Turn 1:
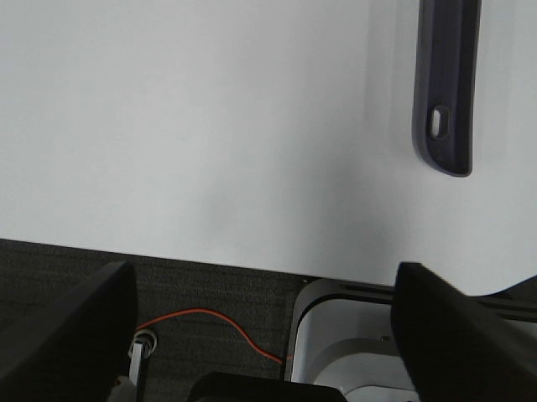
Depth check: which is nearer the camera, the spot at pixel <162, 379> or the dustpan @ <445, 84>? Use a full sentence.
Out of the spot at pixel <162, 379> and the dustpan @ <445, 84>, closest to the camera is the dustpan @ <445, 84>.

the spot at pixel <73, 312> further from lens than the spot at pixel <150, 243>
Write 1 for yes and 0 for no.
0

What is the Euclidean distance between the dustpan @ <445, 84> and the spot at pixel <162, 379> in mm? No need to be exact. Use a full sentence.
A straight line from the dustpan @ <445, 84> to the spot at pixel <162, 379> would be 1311 mm long.

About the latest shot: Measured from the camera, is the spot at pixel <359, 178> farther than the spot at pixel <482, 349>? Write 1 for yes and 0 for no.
1

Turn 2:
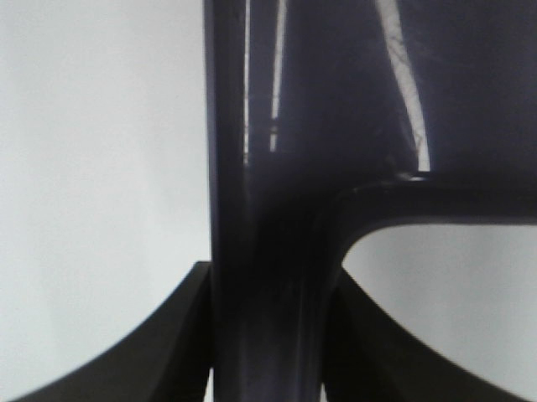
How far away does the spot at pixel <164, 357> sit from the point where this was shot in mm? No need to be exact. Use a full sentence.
Judging by eye, the spot at pixel <164, 357> is 71 mm from the camera.

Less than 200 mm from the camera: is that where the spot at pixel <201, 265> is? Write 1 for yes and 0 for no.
1

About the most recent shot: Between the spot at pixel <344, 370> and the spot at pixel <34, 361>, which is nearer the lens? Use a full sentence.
In the depth comparison of the spot at pixel <34, 361> and the spot at pixel <344, 370>, the closer one is the spot at pixel <344, 370>.

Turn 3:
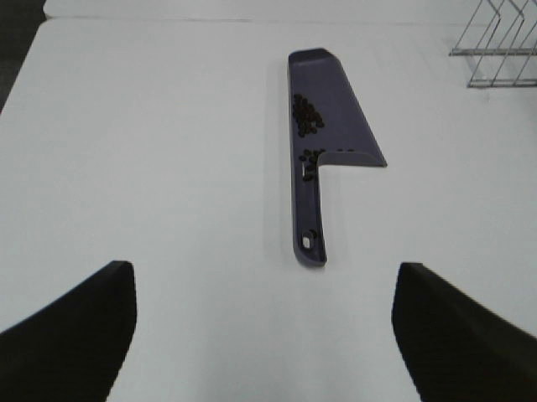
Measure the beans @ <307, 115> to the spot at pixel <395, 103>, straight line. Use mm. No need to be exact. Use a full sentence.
The beans @ <307, 115> and the spot at pixel <395, 103> sit about 115 mm from each other.

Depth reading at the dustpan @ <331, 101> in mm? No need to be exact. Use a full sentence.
The depth at the dustpan @ <331, 101> is 467 mm.

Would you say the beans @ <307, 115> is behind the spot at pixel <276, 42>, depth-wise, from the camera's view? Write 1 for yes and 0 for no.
0

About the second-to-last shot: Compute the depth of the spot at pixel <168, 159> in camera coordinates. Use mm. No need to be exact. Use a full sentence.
Judging by eye, the spot at pixel <168, 159> is 218 mm from the camera.

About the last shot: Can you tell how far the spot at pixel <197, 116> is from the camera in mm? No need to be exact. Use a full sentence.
In camera coordinates, the spot at pixel <197, 116> has a depth of 457 mm.

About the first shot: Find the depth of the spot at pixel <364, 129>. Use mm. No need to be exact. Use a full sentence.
The spot at pixel <364, 129> has a depth from the camera of 280 mm.

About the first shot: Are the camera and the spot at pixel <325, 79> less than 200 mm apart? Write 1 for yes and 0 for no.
0

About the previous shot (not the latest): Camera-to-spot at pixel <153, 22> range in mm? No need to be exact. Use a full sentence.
The distance from the camera to the spot at pixel <153, 22> is 196 mm.

